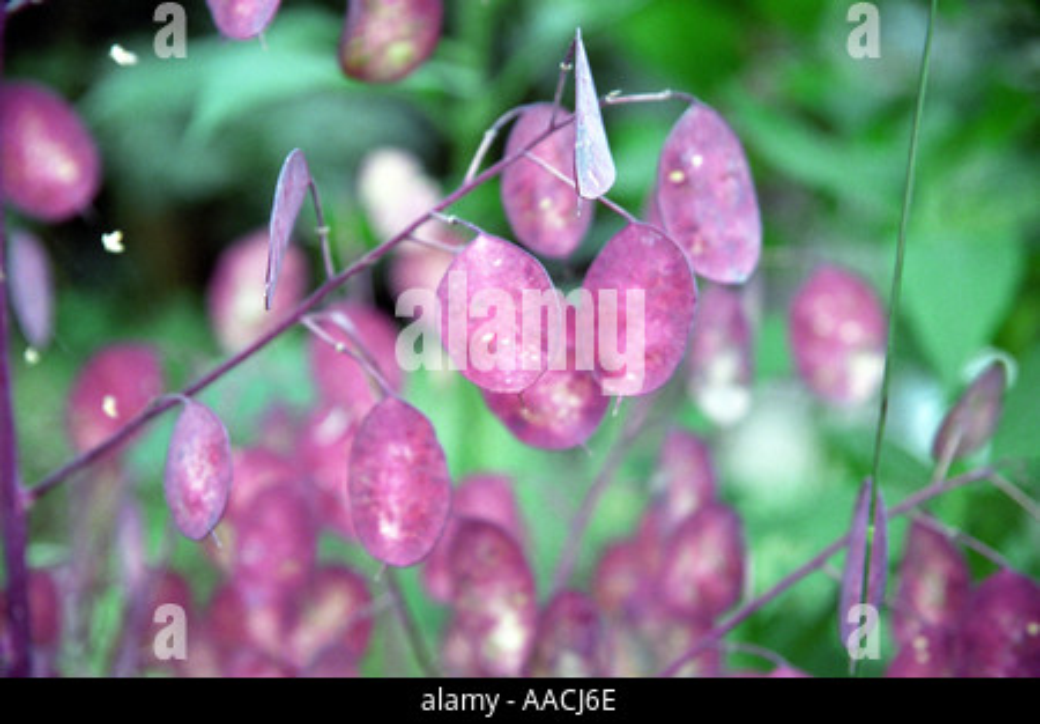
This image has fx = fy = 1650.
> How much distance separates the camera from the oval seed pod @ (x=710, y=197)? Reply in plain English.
The estimated depth of the oval seed pod @ (x=710, y=197) from the camera is 37.8 centimetres.
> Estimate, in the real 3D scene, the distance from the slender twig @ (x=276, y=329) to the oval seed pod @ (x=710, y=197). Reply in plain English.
The segment joining the slender twig @ (x=276, y=329) and the oval seed pod @ (x=710, y=197) has a length of 10.3 centimetres.
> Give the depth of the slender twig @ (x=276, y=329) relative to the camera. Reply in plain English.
Judging by eye, the slender twig @ (x=276, y=329) is 36.1 centimetres from the camera.
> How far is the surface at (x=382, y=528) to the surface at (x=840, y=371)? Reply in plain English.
The Euclidean distance from the surface at (x=382, y=528) to the surface at (x=840, y=371) measures 18.8 centimetres.
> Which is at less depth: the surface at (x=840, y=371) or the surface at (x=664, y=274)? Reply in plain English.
From the camera's viewpoint, the closer of the surface at (x=840, y=371) and the surface at (x=664, y=274) is the surface at (x=664, y=274).
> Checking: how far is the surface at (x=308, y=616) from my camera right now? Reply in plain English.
The photo places the surface at (x=308, y=616) at a depth of 48.1 centimetres.
